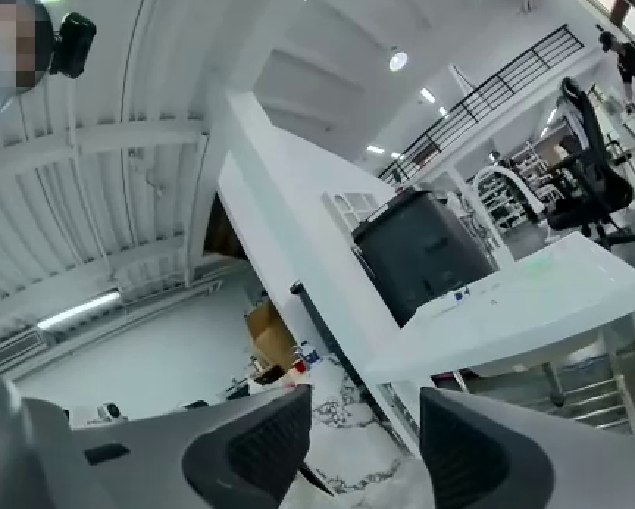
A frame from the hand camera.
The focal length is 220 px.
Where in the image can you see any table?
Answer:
(532, 300)
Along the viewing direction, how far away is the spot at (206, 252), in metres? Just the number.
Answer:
3.28
